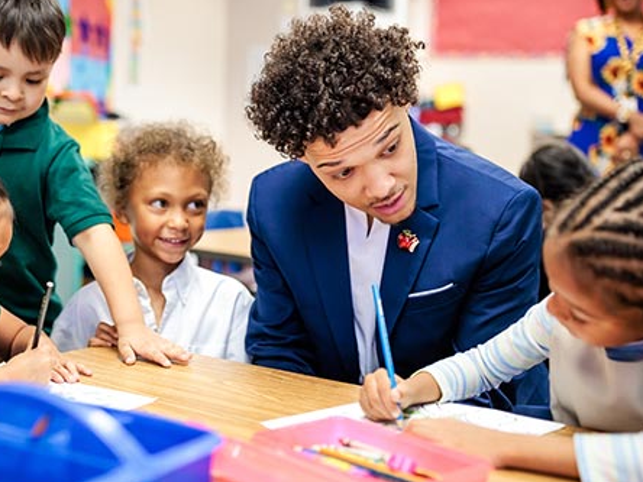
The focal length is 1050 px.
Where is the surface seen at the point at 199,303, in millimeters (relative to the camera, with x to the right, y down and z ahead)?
(-274, 139, 2341)

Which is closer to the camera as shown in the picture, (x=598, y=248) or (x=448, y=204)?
(x=598, y=248)

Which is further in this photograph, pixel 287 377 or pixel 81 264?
pixel 81 264

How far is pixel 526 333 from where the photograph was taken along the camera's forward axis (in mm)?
1526

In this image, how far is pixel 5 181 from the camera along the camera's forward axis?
2.17m

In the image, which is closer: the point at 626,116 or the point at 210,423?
the point at 210,423

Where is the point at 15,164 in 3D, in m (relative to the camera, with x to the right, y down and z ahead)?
(-0.64, -0.16, 2.17)

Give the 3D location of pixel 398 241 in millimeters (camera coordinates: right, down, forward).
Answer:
(134, 0, 1834)

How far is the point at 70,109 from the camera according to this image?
447 centimetres

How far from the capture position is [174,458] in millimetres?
935

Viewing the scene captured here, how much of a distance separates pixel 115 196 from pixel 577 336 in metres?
1.46

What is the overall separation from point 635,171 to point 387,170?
0.51 m

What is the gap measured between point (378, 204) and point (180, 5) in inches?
172

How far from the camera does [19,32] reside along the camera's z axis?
202cm

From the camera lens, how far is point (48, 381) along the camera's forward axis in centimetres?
157

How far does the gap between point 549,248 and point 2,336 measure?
1122mm

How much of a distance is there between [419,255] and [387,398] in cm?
47

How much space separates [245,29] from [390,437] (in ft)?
17.2

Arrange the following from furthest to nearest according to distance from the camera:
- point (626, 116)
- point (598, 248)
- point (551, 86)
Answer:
point (551, 86) → point (626, 116) → point (598, 248)

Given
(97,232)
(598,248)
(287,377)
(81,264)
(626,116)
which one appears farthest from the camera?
(626,116)

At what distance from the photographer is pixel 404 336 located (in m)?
1.88

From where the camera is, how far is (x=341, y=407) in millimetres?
1497

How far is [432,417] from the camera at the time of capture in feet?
4.61
